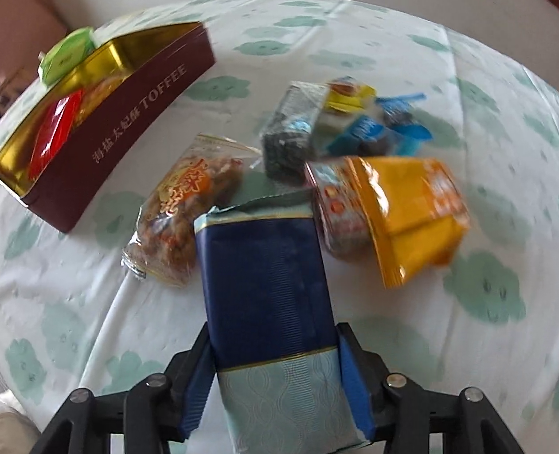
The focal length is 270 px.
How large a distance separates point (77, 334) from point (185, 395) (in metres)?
0.119

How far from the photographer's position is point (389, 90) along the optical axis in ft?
0.676

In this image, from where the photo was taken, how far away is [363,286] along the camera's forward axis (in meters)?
0.131

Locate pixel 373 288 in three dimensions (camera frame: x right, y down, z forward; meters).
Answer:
(0.048, 0.030, 0.130)

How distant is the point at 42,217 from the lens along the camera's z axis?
0.141 meters

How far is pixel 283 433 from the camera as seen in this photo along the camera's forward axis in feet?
0.269

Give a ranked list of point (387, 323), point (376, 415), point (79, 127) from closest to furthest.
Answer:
point (376, 415) < point (387, 323) < point (79, 127)

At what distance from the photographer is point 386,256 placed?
11.5 cm

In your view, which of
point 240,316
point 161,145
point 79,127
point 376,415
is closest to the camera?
point 376,415

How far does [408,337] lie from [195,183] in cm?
13.6

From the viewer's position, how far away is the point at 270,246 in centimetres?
11.0

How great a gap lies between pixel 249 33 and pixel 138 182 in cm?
25.1

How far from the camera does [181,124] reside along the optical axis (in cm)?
20.2

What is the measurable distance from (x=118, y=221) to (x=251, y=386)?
14.0 centimetres

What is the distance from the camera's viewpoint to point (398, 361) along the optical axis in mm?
111

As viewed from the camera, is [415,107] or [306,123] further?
[415,107]

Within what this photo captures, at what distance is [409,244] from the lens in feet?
0.372

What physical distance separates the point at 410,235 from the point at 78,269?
0.203 meters

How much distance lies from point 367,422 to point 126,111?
238 millimetres

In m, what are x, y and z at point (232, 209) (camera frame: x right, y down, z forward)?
(-0.020, -0.007, 0.113)

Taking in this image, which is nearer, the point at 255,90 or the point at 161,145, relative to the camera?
the point at 161,145

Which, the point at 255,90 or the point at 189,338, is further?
the point at 255,90

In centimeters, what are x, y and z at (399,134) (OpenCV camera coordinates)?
(7.3, -5.8, 15.0)
